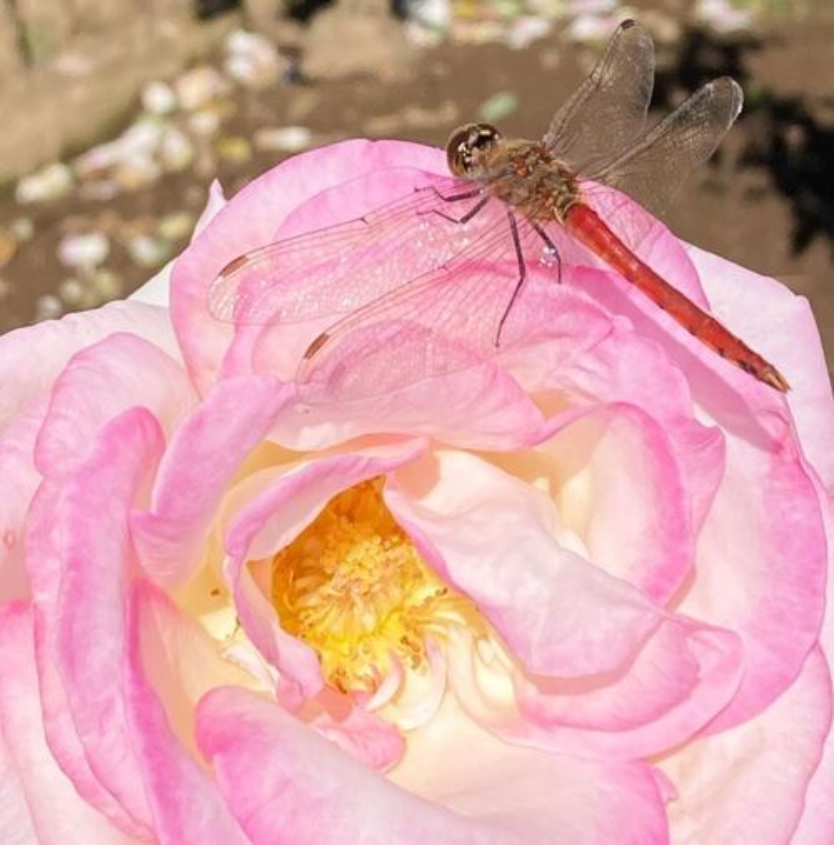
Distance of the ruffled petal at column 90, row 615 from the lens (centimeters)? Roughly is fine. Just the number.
19
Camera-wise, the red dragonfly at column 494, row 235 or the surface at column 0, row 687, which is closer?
surface at column 0, row 687
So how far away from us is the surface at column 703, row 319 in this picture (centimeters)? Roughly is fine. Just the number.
21
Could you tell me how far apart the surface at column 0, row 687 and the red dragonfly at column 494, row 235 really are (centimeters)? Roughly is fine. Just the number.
7
